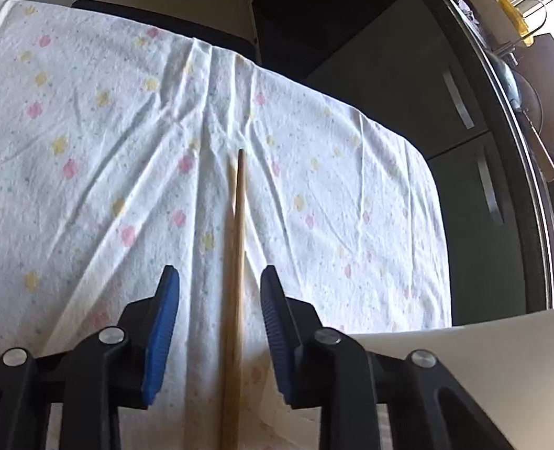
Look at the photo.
### For my depth test, please say which of the spot at [419, 354] and the chopstick @ [234, 298] is the farther object.
I think the chopstick @ [234, 298].

### What depth does the camera see the spot at [467, 195] at in cm?
52.3 centimeters, roughly.

### distance from camera to the spot at [137, 129] in cm?
That's 15.1 centimeters.

### the depth at the spot at [271, 250] in cm?
18.2 centimeters from the camera.

